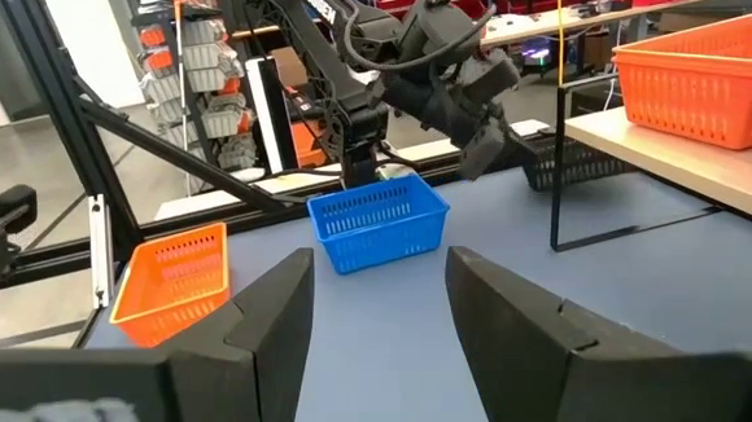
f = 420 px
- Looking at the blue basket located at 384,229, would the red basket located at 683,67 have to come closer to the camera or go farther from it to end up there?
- Farther
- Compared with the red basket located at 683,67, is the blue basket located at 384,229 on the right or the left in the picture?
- Left
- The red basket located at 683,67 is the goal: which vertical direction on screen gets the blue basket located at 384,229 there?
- Up
